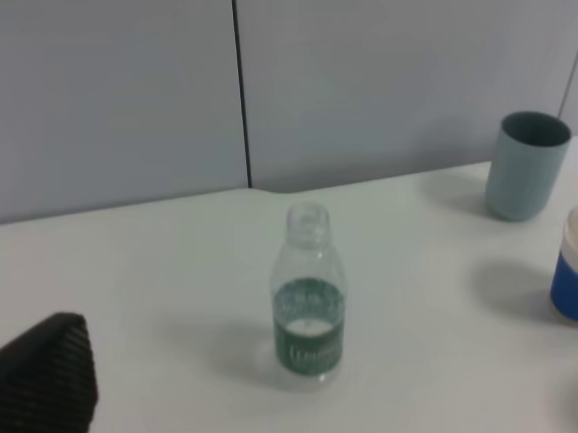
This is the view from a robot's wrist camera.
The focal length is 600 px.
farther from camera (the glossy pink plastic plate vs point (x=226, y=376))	Not visible.
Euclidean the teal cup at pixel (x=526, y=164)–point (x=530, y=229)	8.3 cm.
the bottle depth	46.1 cm.
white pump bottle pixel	Not in view.
